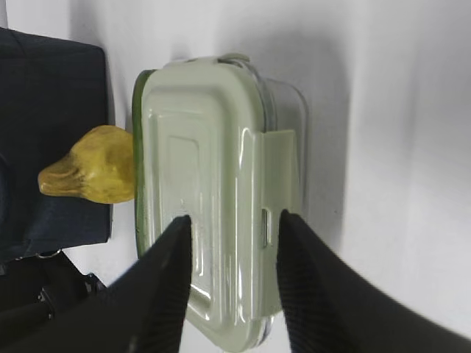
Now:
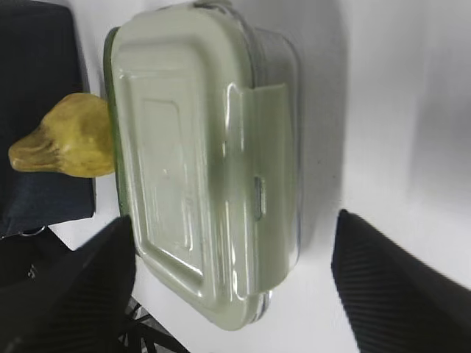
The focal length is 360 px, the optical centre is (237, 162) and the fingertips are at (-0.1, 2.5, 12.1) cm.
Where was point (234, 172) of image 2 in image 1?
[244, 204]
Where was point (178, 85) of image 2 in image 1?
[200, 126]
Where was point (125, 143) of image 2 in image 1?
[148, 174]
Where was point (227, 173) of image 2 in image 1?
[237, 204]
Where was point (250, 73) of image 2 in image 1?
[263, 119]
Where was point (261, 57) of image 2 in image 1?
[273, 105]
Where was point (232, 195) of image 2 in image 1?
[241, 225]
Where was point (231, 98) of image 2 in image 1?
[245, 140]
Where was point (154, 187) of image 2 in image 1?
[170, 214]
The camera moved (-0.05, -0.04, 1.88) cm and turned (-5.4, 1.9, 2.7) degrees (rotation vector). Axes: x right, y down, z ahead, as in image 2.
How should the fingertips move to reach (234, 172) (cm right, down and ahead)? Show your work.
Match in image 1: (244, 204)
Lens distortion: small
With the camera's turn undone = (244, 204) rotated by (5.4, -1.9, -2.7) degrees = (233, 170)
Parallax in y = 170 - 172 = -2 px, too small to triangulate
Depth ≈ 13.5 cm
Right of the camera = (x - centre x) × depth / focal length = (234 - 237) × 13.5 / 360 = -0.1 cm
Down from the camera = (y - centre y) × depth / focal length = (172 - 162) × 13.5 / 360 = 0.4 cm
From the fingertips = (right, down, depth) - fingertips = (-0.1, 0.4, 13.5) - (-0.1, 2.5, 12.1) = (0.0, -2.1, 1.4) cm
Would the fingertips close on that exact spot? no
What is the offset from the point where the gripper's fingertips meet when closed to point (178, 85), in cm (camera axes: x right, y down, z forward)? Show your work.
Match in image 1: (200, 126)
Lens distortion: small
With the camera's turn undone = (200, 126) rotated by (5.4, -1.9, -2.7) degrees = (185, 93)
Parallax in y = 93 - 85 = 8 px, too small to triangulate
Depth ≈ 14.4 cm
Right of the camera = (x - centre x) × depth / focal length = (178 - 237) × 14.4 / 360 = -2.4 cm
Down from the camera = (y - centre y) × depth / focal length = (85 - 162) × 14.4 / 360 = -3.1 cm
From the fingertips = (right, down, depth) - fingertips = (-2.4, -3.1, 14.4) - (-0.1, 2.5, 12.1) = (-2.3, -5.6, 2.3) cm
Would the fingertips close on that exact spot? no
